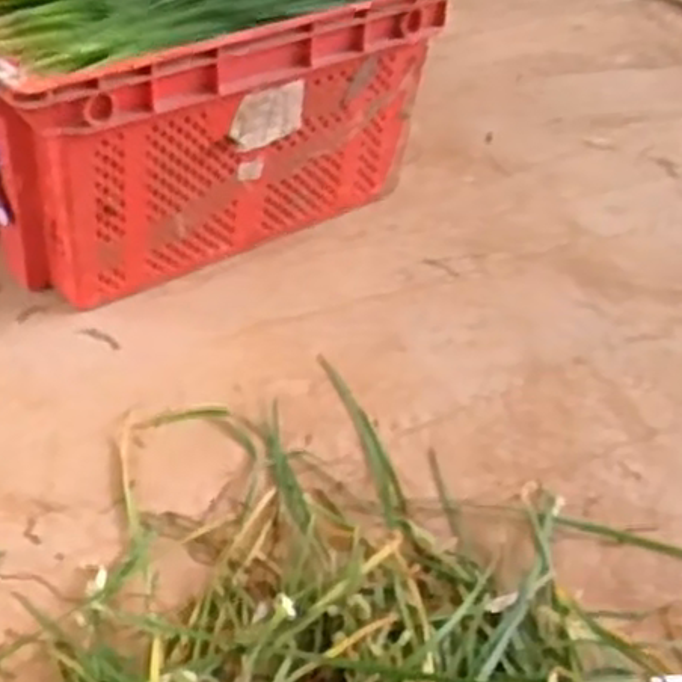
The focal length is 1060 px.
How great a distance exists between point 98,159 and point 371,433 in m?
0.411

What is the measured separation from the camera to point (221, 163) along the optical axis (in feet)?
4.082

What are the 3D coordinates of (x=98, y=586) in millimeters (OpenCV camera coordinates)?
(-215, 217, 932)

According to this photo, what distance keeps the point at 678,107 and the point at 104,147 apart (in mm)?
1026

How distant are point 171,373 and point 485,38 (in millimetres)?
1076

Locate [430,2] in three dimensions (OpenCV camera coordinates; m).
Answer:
(0.108, -0.408, 1.299)

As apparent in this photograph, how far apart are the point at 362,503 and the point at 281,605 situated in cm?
17.5

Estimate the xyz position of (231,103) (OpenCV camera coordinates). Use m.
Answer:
(-0.123, -0.267, 1.200)

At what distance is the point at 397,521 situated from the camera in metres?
1.017

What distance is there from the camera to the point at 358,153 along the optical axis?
139.5 centimetres

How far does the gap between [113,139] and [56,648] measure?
20.83 inches

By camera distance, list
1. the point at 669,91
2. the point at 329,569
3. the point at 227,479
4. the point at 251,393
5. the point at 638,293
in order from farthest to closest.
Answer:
the point at 669,91
the point at 638,293
the point at 251,393
the point at 227,479
the point at 329,569

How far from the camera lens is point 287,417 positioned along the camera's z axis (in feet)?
3.715

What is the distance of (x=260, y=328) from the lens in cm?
123.5

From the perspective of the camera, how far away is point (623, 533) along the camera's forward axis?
102.9 centimetres

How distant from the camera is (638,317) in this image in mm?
1341

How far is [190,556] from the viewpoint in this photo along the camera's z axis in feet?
3.183

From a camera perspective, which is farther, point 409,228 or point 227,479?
point 409,228

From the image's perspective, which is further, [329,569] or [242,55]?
[242,55]

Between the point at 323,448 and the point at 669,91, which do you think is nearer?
the point at 323,448

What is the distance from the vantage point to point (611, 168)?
1.518 meters

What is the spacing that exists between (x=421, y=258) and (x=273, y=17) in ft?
1.168

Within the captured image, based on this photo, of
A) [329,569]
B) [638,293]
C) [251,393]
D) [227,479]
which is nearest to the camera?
[329,569]
